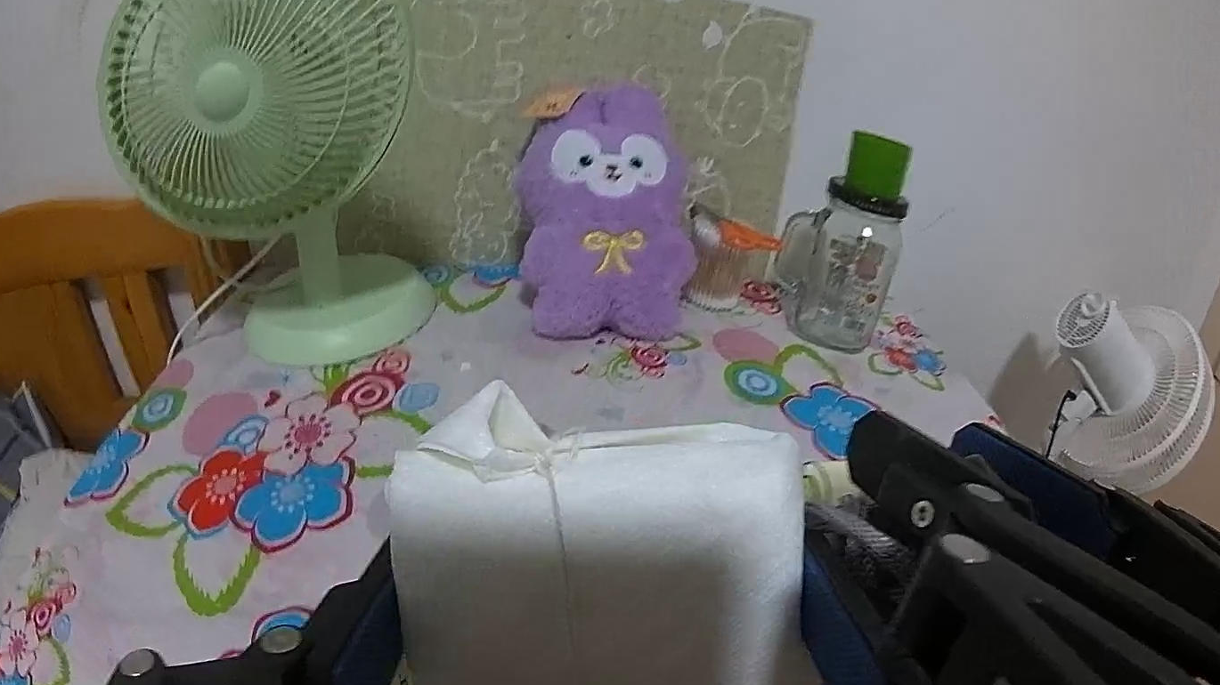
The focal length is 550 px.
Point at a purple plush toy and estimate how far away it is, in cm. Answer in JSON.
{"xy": [607, 254], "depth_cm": 40.1}
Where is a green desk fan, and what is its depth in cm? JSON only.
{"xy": [256, 66], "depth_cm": 21.4}
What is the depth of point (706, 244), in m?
0.463
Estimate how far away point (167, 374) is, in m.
0.341
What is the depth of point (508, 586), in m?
0.091
